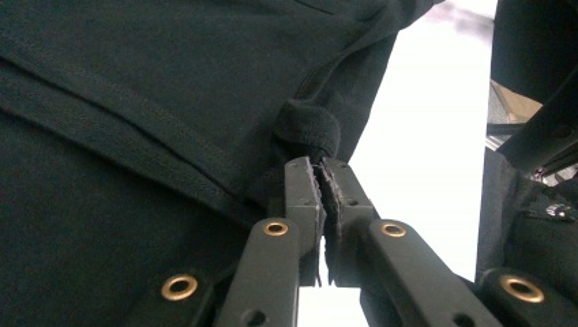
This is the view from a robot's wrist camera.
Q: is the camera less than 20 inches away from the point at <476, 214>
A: Yes
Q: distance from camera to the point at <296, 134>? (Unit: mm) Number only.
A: 133
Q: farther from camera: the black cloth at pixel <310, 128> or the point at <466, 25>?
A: point at <466, 25>
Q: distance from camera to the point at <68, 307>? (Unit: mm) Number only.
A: 102
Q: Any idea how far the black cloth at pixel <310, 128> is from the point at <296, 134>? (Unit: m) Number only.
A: 0.007
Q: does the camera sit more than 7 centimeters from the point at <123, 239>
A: Yes
